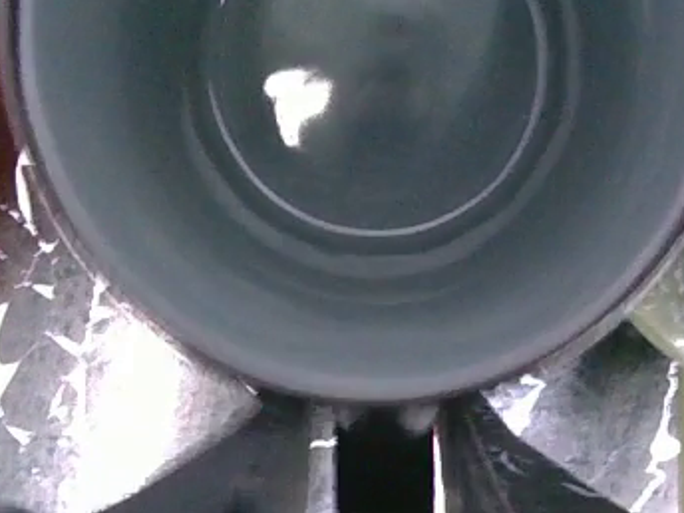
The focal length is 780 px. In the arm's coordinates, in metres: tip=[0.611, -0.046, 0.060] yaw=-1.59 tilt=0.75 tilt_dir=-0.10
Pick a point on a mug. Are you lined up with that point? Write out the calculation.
Mug: pixel (376, 78)
Where the gripper would land if lowered straight down: (380, 386)
Gap right in the picture ~ -0.002 m
Gap up in the picture ~ 0.054 m
Picture right, in the arm's axes = (cos(yaw), sin(yaw)) = (cos(-1.59), sin(-1.59)) = (-0.019, -1.000)
Picture up, in the arm's axes = (-sin(yaw), cos(yaw)) = (1.000, -0.019)
Move = gap right * picture right + gap up * picture up = -0.002 * (-0.019, -1.000) + 0.054 * (1.000, -0.019) = (0.054, 0.001) m
Goal = tip + move = (0.611, -0.046) + (0.054, 0.001) = (0.665, -0.045) m
Distance to move = sqrt(0.054**2 + 0.001**2) = 0.054 m
Lined up (within 0.02 m)? 0.054 >= 0.02, so no
